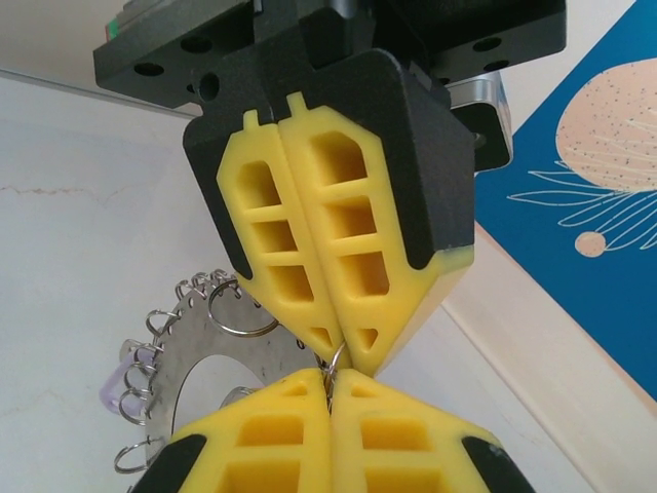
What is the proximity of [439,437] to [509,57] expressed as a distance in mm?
94

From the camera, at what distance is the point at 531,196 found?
0.597 m

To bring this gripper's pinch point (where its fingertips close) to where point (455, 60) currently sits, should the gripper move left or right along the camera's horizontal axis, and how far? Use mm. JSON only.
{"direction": "right", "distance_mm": 31}

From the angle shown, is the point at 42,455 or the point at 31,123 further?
the point at 31,123

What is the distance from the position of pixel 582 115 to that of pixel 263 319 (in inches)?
23.32

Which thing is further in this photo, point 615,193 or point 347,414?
point 615,193

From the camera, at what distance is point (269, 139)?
0.080 meters

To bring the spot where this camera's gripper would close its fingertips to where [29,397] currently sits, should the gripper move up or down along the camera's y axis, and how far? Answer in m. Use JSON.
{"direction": "down", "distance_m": 0.063}

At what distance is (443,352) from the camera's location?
56.2 centimetres

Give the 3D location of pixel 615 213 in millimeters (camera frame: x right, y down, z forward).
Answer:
(382, -44, 528)

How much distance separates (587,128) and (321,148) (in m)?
0.604

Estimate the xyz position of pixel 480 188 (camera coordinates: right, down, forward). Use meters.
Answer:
(0.248, -0.093, 0.645)

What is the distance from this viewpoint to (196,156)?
0.091m

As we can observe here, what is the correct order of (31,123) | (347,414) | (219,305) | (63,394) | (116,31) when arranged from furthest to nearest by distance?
(31,123)
(63,394)
(219,305)
(116,31)
(347,414)

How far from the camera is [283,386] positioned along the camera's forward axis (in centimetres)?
8.2

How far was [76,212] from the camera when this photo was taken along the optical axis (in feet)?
1.255

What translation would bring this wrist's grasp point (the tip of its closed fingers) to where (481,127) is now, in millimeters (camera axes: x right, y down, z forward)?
(57, -78, 57)

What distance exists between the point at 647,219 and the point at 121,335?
60.8 centimetres

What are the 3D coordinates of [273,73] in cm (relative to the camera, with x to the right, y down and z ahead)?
(-1.0, -3.3, 7.6)

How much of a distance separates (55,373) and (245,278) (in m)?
0.251

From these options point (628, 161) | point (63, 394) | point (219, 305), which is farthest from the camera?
point (628, 161)

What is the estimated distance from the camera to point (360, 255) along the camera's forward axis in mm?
86

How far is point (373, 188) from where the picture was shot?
2.93 inches

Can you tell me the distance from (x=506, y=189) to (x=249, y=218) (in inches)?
24.07

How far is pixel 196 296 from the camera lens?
0.147 m

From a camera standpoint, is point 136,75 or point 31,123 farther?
point 31,123

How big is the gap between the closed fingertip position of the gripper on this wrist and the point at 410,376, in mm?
419
